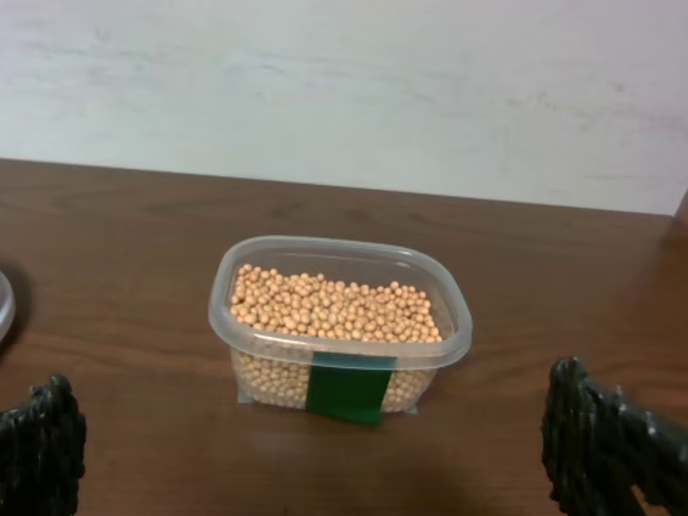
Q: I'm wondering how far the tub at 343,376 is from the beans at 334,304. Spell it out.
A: fifty-four millimetres
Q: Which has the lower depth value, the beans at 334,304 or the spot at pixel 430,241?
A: the beans at 334,304
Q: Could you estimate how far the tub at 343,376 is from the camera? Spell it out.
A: two hundred sixty-nine millimetres
